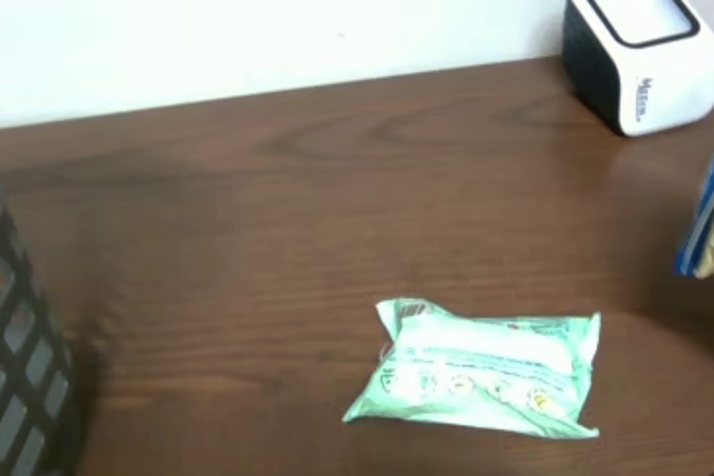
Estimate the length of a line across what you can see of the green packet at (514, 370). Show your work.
Actual span: about 10.9 cm
Edge pixels: (382, 359), (590, 377)
Span in the image = sqrt((590 - 382)^2 + (377 - 359)^2) = 209 px
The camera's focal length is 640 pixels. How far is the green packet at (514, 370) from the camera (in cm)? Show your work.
Depth = focal length * actual span / span in the image = 640 * 10.9 / 209 = 33.4 cm
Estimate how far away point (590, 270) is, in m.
0.392
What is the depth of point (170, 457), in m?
0.321
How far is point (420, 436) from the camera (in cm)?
31.8
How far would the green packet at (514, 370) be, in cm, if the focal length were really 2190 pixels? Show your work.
Depth = focal length * actual span / span in the image = 2190 * 10.9 / 209 = 114.2 cm
